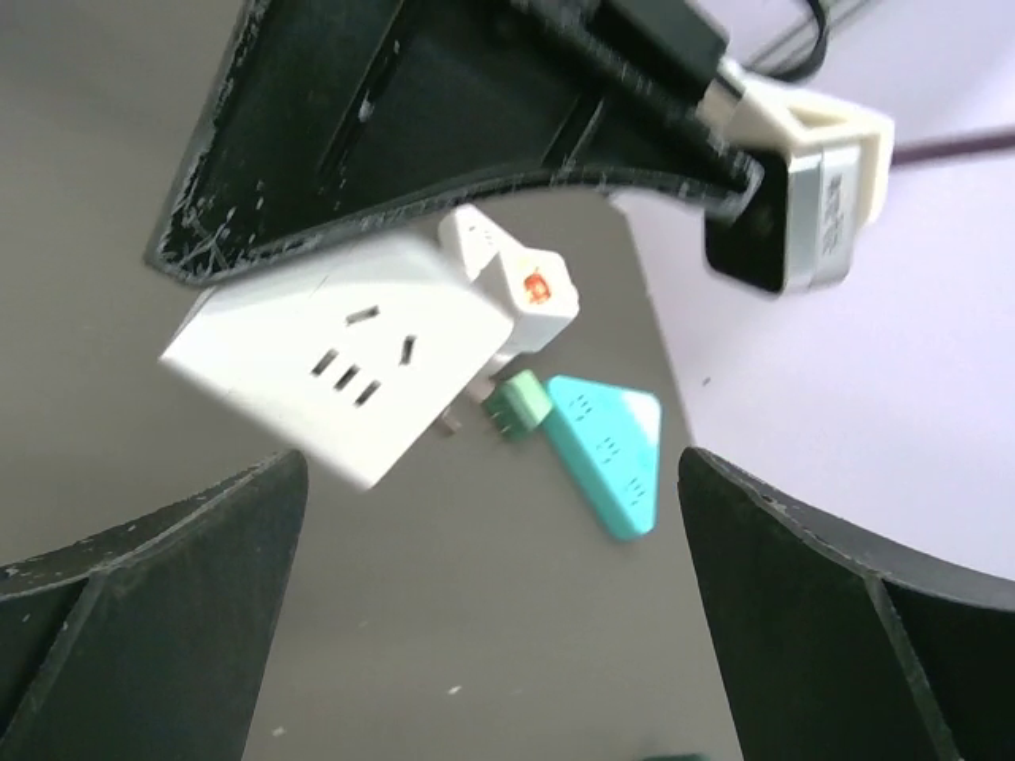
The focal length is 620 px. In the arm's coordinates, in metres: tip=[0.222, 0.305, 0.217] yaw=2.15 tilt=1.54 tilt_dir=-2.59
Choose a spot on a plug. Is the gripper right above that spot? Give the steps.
Plug: pixel (343, 347)
Going straight down, the gripper lands at: (148, 636)
Offset right in the image ≈ -0.040 m, after correcting for the viewing angle (in raw pixels, the point is right of the landing spot)
Offset up in the image ≈ 0.020 m
Image right, in the arm's axes = (cos(yaw), sin(yaw)) = (cos(2.15), sin(2.15)) = (-0.547, 0.837)
Image up, in the arm's axes = (-sin(yaw), cos(yaw)) = (-0.837, -0.547)
Move = offset right × image right + offset up × image up = -0.040 × (-0.547, 0.837) + 0.020 × (-0.837, -0.547) = (0.005, -0.044) m
Goal = tip + move = (0.222, 0.305) + (0.005, -0.044) = (0.227, 0.261) m
Distance to move = √(0.005² + (-0.044)²) = 0.044 m
Lined up (within 0.02 m)? 0.044 ≥ 0.02, so no
